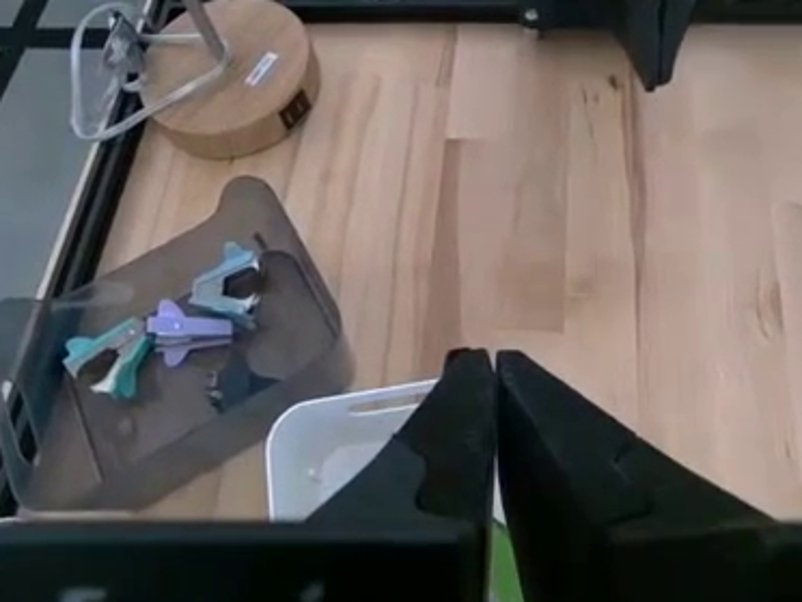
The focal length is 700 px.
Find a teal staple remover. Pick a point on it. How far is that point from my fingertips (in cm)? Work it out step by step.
Where the fingertips would meet: pixel (497, 388), depth ≈ 11.0 cm
Teal staple remover: pixel (104, 359), depth ≈ 46.0 cm
Ahead = object depth − fingertip depth = 46.0 − 11.0 = 35.0 cm
Right of the fingertips ≈ -22.7 cm
Down from the fingertips ≈ 4.3 cm
Total distance = √(ahead² + right² + down²) = √(35.0² + (-22.7)² + 4.3²) = 41.9 cm
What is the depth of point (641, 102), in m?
0.530
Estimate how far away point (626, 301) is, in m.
0.462
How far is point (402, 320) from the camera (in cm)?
47.2
